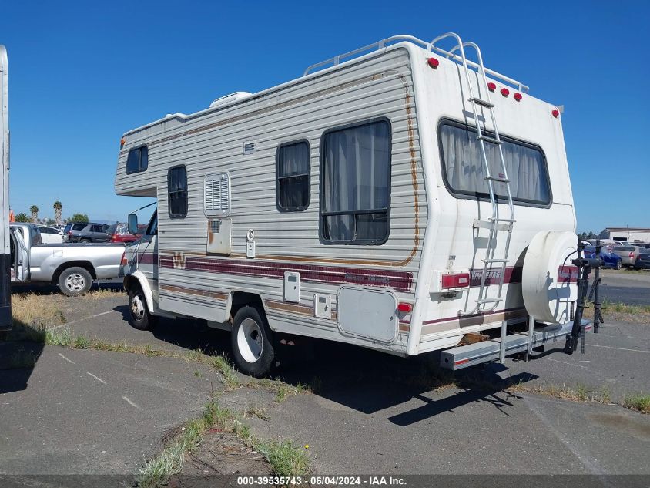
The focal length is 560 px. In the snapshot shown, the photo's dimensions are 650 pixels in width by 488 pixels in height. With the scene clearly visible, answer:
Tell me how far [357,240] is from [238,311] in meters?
2.25

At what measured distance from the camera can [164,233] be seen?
7908 millimetres

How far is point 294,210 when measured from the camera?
5.80 metres

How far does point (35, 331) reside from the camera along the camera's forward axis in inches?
314

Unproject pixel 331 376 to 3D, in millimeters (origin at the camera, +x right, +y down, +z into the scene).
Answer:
(76, 1530, 6516)

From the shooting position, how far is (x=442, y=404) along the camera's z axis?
18.4ft

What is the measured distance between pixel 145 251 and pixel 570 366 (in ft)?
20.3

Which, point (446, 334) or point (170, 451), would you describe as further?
point (446, 334)

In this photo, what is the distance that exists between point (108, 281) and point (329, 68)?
12.8 meters

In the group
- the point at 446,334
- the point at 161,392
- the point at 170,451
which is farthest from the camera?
the point at 161,392

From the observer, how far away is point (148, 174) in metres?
8.29

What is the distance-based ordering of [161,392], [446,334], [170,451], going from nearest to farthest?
[170,451], [446,334], [161,392]

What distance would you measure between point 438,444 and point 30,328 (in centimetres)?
645

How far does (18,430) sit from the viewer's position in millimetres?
4736

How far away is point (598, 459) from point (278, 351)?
10.6 ft

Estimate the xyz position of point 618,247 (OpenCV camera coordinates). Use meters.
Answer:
(16.42, 0.17, 31.50)

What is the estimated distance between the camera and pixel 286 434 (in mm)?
4801

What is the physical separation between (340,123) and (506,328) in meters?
2.50

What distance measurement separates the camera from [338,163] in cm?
536

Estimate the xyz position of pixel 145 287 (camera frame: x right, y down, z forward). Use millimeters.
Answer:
(-2736, 671, 8619)

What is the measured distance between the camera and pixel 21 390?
226 inches

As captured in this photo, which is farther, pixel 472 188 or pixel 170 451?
pixel 472 188

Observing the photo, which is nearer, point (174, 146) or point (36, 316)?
point (174, 146)
